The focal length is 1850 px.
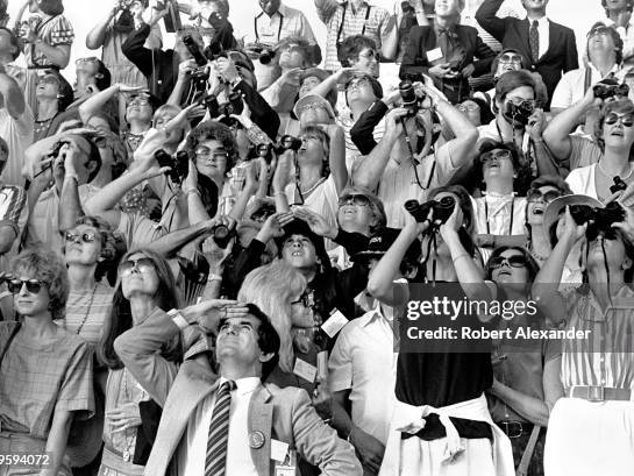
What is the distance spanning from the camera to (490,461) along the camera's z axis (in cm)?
841

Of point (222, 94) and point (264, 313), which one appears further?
point (222, 94)

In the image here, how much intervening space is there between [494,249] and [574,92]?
324 centimetres

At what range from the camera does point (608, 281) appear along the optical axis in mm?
8757

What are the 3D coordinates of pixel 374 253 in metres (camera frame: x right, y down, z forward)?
(0.29, 0.08, 9.38)

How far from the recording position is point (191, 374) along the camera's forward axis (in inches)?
335

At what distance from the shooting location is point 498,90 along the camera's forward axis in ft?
36.6

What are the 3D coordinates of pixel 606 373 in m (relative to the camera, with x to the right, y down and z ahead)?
(1.33, 0.62, 8.50)

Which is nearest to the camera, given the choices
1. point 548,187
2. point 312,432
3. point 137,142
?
point 312,432

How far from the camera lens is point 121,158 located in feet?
37.9

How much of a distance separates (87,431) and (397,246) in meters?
1.82

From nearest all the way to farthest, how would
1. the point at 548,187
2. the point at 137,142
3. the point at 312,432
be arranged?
the point at 312,432
the point at 548,187
the point at 137,142

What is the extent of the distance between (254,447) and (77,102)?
507cm

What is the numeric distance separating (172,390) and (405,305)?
120cm

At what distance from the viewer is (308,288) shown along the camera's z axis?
365 inches

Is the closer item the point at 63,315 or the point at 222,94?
the point at 63,315

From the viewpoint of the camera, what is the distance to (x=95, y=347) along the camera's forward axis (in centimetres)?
931

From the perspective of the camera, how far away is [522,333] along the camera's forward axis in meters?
8.91

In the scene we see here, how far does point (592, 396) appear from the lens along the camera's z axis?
27.8 feet

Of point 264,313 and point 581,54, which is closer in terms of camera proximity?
point 264,313

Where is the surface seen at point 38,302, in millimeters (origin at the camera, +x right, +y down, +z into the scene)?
(-1386, 319, 9252)

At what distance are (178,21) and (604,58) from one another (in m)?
3.61

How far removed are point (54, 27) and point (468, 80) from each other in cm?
337
